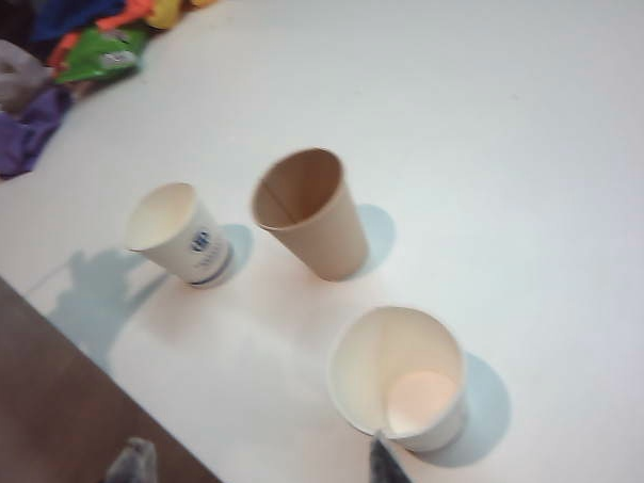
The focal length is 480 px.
- if the hand moves 30 inches straight ahead, does it still fall short of the white cup seen at (182,250)
- No
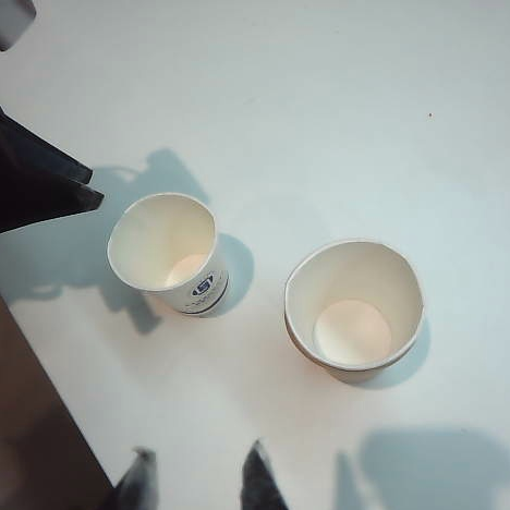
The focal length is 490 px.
- if the hand moves 5 inches straight ahead, does it still fall short of the white cup seen at (164,250)
- Yes
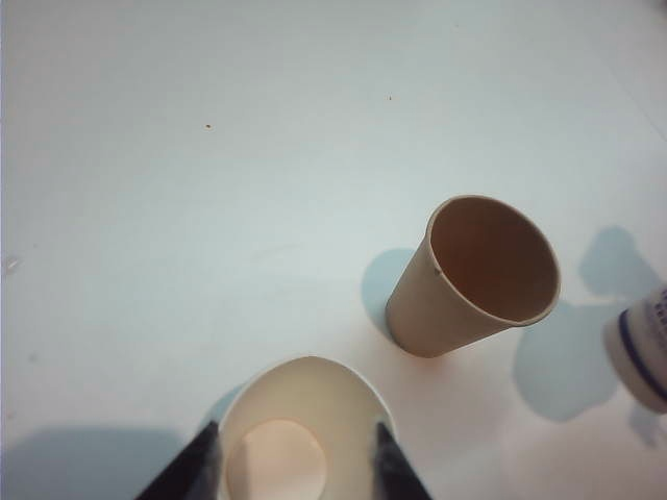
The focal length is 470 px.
- if the hand moves 20 inches straight ahead, does it still fall short of the cup seen at (480,276)
- No
